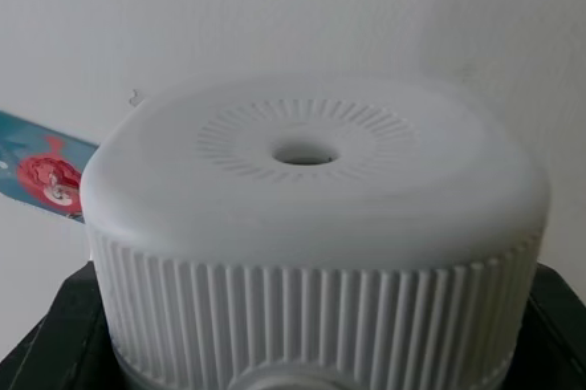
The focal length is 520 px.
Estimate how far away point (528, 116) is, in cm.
18.5
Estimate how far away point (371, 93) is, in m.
0.08
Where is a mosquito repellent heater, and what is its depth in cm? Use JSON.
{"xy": [313, 244], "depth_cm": 5.4}
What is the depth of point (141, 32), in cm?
19.3
